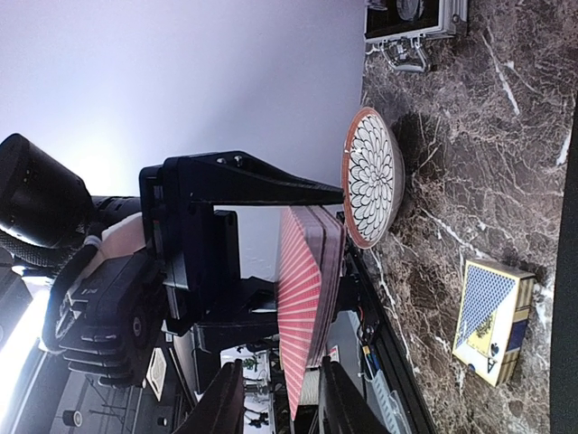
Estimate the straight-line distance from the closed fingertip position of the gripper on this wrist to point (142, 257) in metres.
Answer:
0.073

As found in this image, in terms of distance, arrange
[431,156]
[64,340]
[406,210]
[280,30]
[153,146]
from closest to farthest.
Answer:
1. [64,340]
2. [431,156]
3. [406,210]
4. [280,30]
5. [153,146]

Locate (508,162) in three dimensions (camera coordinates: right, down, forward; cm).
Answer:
(18.0, -4.4, 19.6)

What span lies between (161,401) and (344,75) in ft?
17.945

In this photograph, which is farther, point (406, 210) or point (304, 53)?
point (304, 53)

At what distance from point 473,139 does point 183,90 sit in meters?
0.495

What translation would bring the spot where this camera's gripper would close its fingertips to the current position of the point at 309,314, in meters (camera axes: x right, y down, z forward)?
(0.010, -0.016, 0.018)

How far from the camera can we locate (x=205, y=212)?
6.47 inches

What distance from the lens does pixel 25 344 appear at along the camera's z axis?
1.715 ft

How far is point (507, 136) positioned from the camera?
0.640 ft

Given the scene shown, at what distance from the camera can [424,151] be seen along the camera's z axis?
12.95 inches

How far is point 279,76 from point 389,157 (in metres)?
0.275

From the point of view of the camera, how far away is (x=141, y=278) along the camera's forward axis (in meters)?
0.106

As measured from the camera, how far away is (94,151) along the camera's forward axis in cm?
56.6

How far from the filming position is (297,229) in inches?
4.79

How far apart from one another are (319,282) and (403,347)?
340mm

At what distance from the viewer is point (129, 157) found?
58.4cm

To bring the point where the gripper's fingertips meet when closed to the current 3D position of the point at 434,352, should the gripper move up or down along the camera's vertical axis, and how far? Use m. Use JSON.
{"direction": "down", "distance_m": 0.099}

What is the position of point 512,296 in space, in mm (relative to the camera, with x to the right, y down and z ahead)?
(164, 56, 172)

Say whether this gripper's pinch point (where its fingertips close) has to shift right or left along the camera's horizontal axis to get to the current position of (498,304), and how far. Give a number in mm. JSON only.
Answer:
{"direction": "right", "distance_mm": 162}

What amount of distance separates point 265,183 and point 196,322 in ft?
0.322

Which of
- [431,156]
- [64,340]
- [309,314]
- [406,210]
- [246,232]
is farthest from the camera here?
[246,232]

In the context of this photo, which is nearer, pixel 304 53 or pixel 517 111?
pixel 517 111

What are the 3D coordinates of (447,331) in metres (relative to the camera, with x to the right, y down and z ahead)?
(0.174, 0.119, 0.276)

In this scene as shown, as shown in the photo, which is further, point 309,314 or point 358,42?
point 358,42

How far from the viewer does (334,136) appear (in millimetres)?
601

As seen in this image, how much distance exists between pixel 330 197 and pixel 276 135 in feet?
1.550
